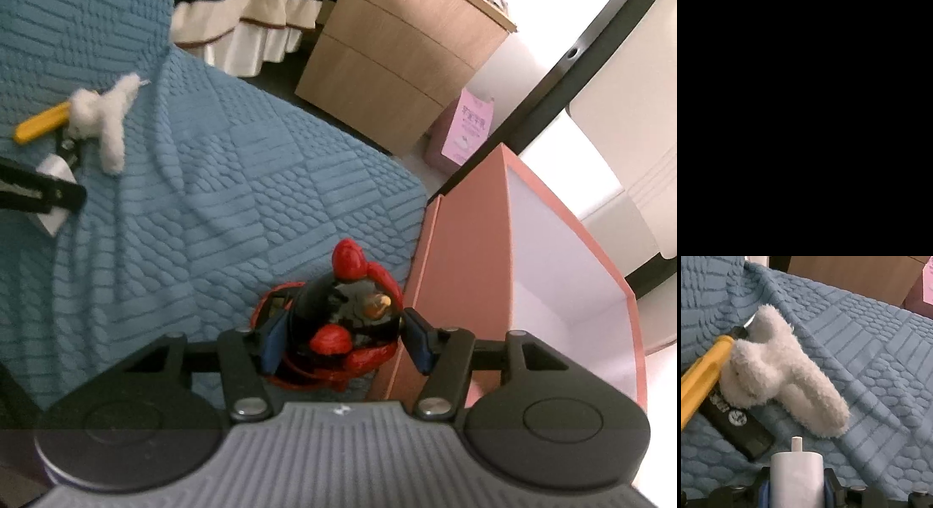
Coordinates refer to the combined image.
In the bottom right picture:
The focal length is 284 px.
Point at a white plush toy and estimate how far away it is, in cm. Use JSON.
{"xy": [783, 379], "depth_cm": 17.6}
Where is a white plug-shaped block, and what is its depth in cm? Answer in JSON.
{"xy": [796, 497], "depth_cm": 11.9}
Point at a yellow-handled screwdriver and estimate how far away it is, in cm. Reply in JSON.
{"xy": [685, 395], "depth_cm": 15.3}
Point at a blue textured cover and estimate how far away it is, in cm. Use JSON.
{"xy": [912, 361], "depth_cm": 26.1}
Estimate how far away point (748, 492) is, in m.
0.107
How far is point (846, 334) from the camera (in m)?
0.257
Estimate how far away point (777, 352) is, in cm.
17.6
